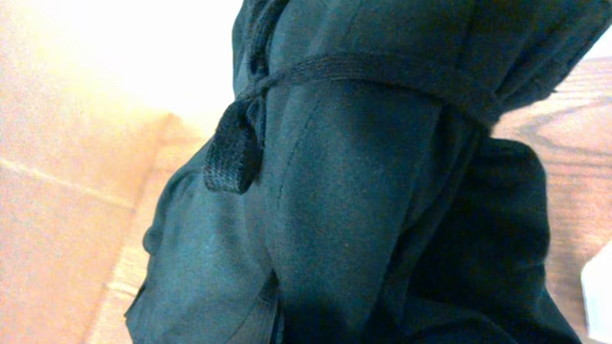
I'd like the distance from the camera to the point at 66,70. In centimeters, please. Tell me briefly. The point at 66,70 sits 46.7 centimetres from the camera.
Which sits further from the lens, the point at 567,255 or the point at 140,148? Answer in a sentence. In this photo, of the point at 140,148 and the point at 567,255, the more distant one is the point at 140,148.
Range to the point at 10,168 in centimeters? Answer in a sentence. Relative to the camera, the point at 10,168 sits at a depth of 41.1 centimetres.
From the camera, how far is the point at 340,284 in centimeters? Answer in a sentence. Relative to the camera, the point at 340,284 sits at a depth of 7.4 centimetres.
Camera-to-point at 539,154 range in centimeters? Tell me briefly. The point at 539,154 sits 35.3 centimetres from the camera.
